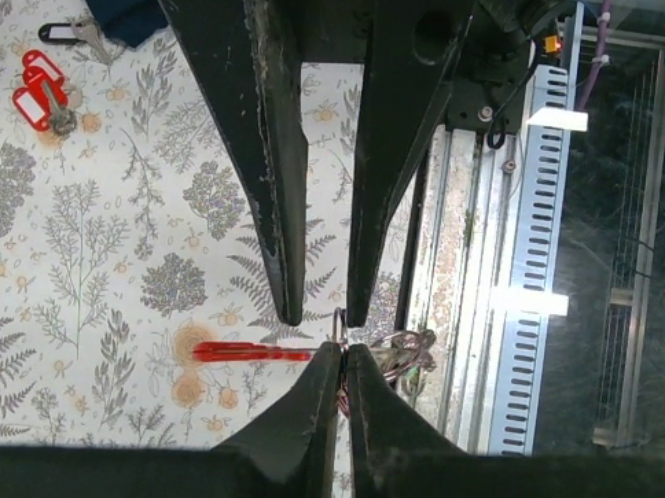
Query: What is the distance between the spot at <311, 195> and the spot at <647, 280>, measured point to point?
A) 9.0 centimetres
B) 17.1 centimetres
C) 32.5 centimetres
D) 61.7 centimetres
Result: C
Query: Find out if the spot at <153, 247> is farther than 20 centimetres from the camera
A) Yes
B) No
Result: A
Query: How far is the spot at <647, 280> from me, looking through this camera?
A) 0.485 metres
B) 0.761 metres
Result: A
